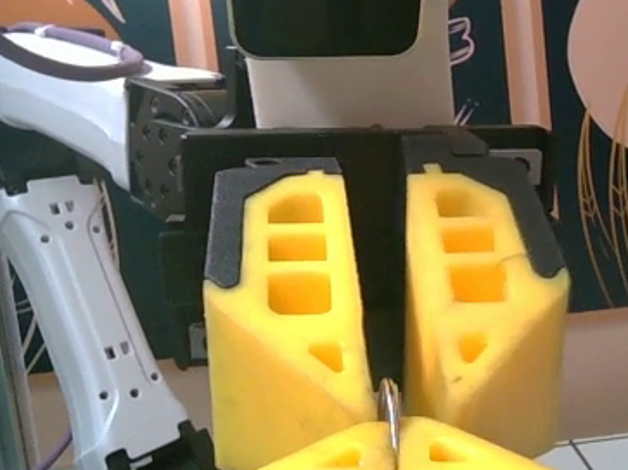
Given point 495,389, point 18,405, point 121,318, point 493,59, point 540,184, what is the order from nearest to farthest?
point 495,389 < point 540,184 < point 121,318 < point 493,59 < point 18,405

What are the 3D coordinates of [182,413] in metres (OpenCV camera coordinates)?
(-0.085, 0.116, 0.460)

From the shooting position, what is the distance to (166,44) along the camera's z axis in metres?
0.73

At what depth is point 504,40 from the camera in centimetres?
70.6

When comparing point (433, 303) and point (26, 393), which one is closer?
point (433, 303)

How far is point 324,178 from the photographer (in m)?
0.14

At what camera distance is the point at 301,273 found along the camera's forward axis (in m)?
0.12

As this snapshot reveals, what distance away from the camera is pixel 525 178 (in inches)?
5.61

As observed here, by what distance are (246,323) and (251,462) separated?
23 mm

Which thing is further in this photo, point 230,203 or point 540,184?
point 540,184

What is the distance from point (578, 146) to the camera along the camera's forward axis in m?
0.72

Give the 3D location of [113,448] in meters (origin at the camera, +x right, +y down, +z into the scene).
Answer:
(-0.120, 0.128, 0.429)

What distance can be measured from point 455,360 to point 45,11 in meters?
0.75

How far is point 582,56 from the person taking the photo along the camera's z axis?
2.313ft

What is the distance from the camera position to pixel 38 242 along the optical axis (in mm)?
457

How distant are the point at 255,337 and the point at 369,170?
0.226 feet

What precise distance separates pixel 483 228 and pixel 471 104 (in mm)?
622

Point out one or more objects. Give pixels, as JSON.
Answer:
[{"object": "keyring", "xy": [390, 403]}]
